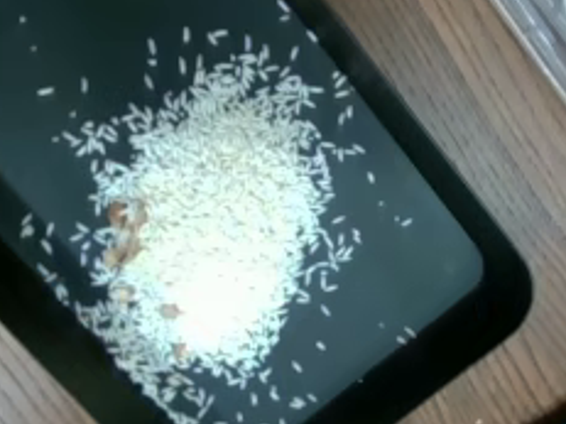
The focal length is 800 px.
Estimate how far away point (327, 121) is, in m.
0.363
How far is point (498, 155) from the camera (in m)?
0.373
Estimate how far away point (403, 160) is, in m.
0.369
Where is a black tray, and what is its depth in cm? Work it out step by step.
Position in the image: (25, 25)
Edge pixels: (3, 320), (346, 34)
Apparent span = √((346 − 3)² + (320 − 34)²) = 447 px
Real span ≈ 20.5 cm
Depth = focal length × real span / apparent span = 800 × 20.5 / 447 = 36.7 cm
